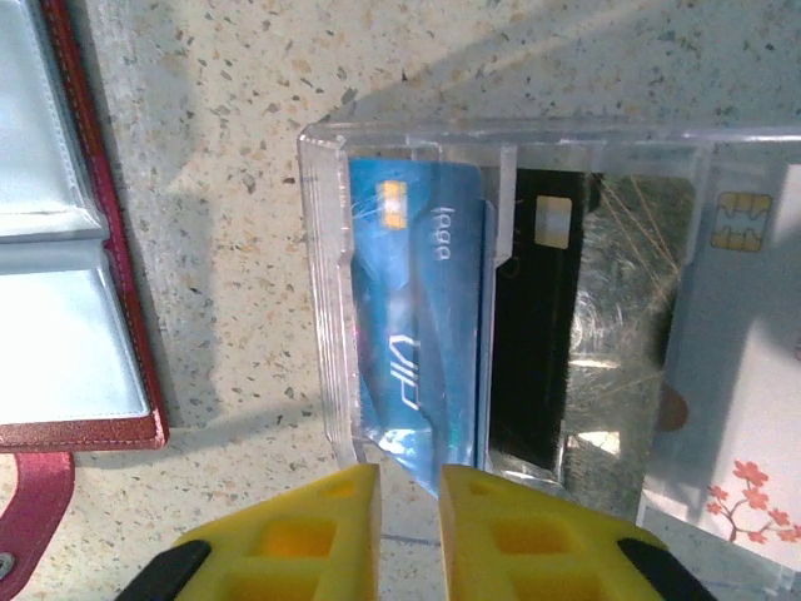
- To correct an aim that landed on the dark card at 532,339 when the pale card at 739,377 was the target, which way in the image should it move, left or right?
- Right.
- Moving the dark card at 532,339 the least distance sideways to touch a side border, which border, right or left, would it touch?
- Right.
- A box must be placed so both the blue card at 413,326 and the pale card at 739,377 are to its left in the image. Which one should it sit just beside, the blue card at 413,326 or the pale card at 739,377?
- The pale card.
